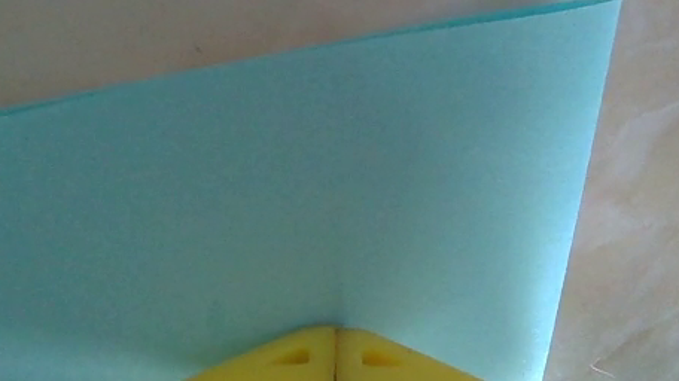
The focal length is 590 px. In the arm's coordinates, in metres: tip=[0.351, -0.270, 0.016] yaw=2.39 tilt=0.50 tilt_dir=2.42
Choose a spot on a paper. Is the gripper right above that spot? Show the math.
Paper: pixel (70, 252)
Where the gripper would land: (333, 354)
Offset right in the picture ≈ -0.035 m
Offset up in the picture ≈ 0.032 m
Picture right, in the arm's axes = (cos(yaw), sin(yaw)) = (cos(2.39), sin(2.39)) = (-0.731, 0.683)
Picture up, in the arm's axes = (-sin(yaw), cos(yaw)) = (-0.683, -0.731)
Move = offset right · picture right + offset up · picture up = -0.035 · (-0.731, 0.683) + 0.032 · (-0.683, -0.731) = (0.004, -0.047) m
New position = tip + move = (0.351, -0.270) + (0.004, -0.047) = (0.355, -0.317) m
Distance to move = √(0.004² + (-0.047)²) = 0.047 m
Lined up (within 0.02 m)? 0.047 ≥ 0.02, so no
